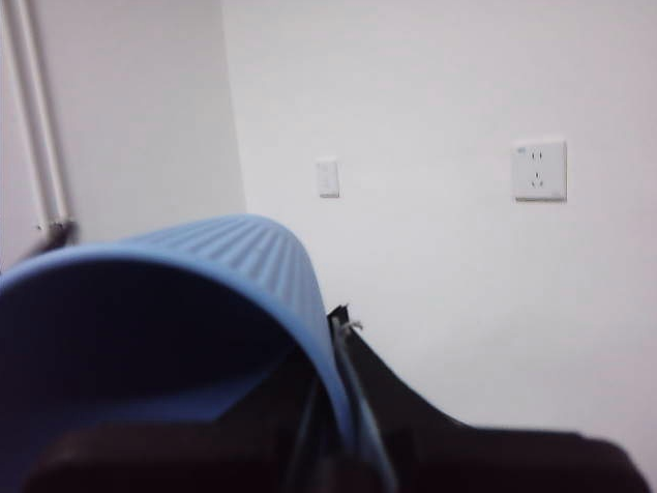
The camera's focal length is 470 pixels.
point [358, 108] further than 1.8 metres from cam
no
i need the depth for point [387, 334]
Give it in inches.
40.7
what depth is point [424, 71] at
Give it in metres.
0.829
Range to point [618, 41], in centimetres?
61.9
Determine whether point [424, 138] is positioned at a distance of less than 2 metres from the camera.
yes
